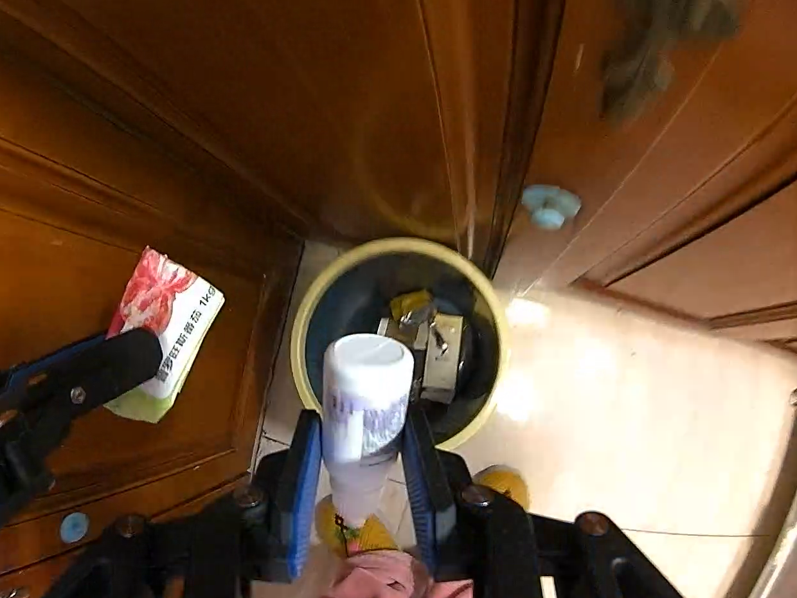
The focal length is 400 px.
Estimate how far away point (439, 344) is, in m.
0.593
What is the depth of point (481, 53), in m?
0.120
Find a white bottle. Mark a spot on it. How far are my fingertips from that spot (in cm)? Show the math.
Where the fingertips would meet: at (363, 426), depth ≈ 12.9 cm
White bottle: at (367, 370), depth ≈ 9.8 cm
Ahead = object depth - fingertip depth = 9.8 - 12.9 = -3.1 cm
Right of the fingertips ≈ 0.1 cm
Down from the fingertips ≈ -2.3 cm
Straight-line distance = sqrt(ahead^2 + right^2 + down^2) = sqrt((-3.1)^2 + 0.1^2 + (-2.3)^2) = 3.9 cm
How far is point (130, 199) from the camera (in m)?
0.301
